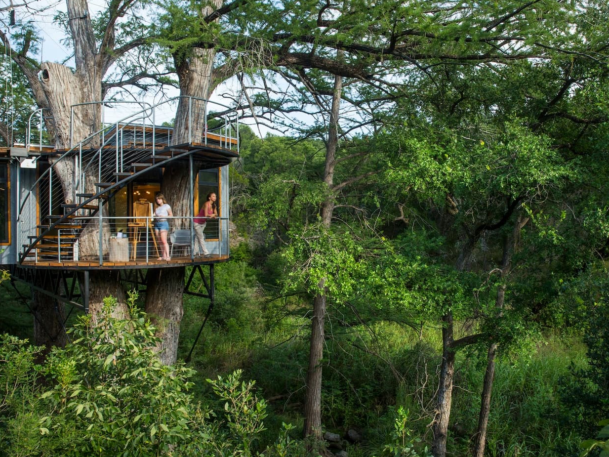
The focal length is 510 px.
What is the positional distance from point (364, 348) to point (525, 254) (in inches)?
233

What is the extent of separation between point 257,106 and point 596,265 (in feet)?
27.2

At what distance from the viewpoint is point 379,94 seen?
1317cm

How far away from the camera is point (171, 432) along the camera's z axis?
13.3 feet

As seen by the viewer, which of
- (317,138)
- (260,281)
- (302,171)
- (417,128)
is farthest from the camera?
(260,281)

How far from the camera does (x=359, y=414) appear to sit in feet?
48.3

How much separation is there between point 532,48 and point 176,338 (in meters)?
8.78

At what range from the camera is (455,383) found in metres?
13.9

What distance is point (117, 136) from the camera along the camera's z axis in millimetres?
9686

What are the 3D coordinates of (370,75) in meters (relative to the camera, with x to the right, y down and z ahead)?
(1.24, -2.89, 9.50)

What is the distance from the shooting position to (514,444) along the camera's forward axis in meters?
11.3

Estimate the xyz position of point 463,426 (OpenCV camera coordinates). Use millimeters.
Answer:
(4037, 5040, 12712)

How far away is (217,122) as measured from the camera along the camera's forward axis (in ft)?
45.1

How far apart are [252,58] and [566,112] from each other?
6.78 meters

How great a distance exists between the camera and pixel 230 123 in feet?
38.4

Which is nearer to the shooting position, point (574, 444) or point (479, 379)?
point (574, 444)

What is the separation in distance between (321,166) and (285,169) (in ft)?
7.16

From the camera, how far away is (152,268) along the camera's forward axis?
370 inches

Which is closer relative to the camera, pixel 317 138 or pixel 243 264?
pixel 317 138

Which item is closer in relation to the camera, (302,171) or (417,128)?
(417,128)

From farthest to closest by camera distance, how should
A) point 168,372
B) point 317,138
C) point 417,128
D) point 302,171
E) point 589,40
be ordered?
point 317,138, point 302,171, point 417,128, point 589,40, point 168,372

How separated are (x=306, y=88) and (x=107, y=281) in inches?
238

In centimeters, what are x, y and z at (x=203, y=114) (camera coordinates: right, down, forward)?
(-203, -229, 1039)
